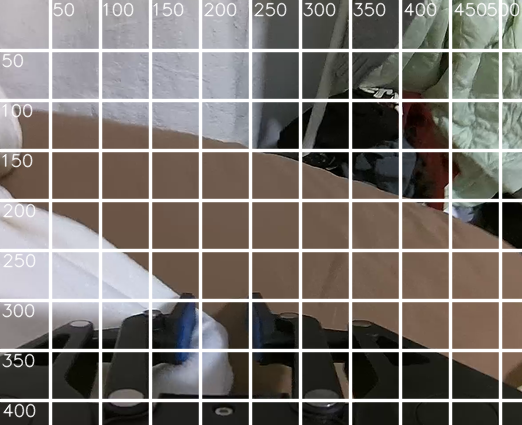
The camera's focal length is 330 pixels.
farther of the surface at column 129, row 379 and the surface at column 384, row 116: the surface at column 384, row 116
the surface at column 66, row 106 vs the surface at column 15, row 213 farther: the surface at column 66, row 106
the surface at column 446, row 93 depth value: 0.532 m
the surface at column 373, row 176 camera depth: 0.579 m
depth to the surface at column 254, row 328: 0.110 m
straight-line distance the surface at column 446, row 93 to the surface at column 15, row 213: 0.656 m
